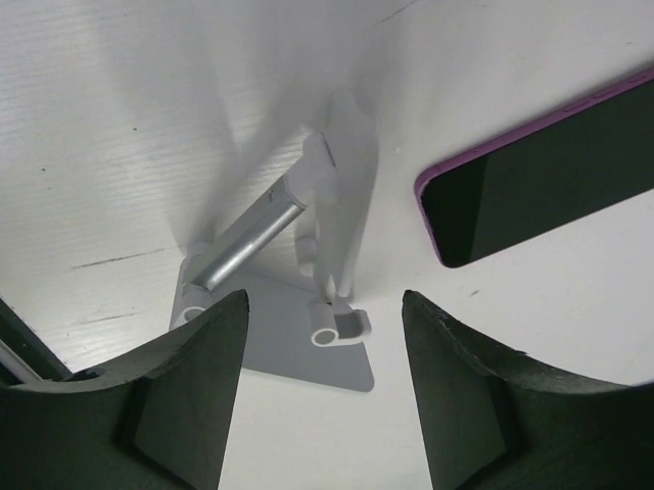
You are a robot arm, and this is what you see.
### For this image, determine the depth of point (x=151, y=377).
[A] 3.5 centimeters [B] 7.0 centimeters
B

### What's the straight distance from point (x=241, y=206) over to point (x=422, y=381)?
[A] 12.5 centimeters [B] 22.0 centimeters
A

### State how much farther from the camera point (x=113, y=247) is than point (x=448, y=336).
[A] 18.1 centimeters [B] 30.7 centimeters [C] 10.7 centimeters
C

### Length of the straight line joining point (x=304, y=260) and point (x=151, y=377)?
[A] 37.0 centimeters [B] 8.3 centimeters [C] 22.5 centimeters [D] 13.7 centimeters
D

### How much distance separates the camera from point (x=241, y=206)?
[A] 19.9 centimeters [B] 9.6 centimeters
A

### When you look at this photo, can you tell me which of the two, point (x=203, y=55) or point (x=422, y=381), is positioned farther away from the camera that took it?
[A] point (x=203, y=55) [B] point (x=422, y=381)
A

### Quick check: how far is point (x=203, y=55) from point (x=113, y=247)?
[A] 66.6 centimeters [B] 36.4 centimeters [C] 10.8 centimeters [D] 19.8 centimeters
C

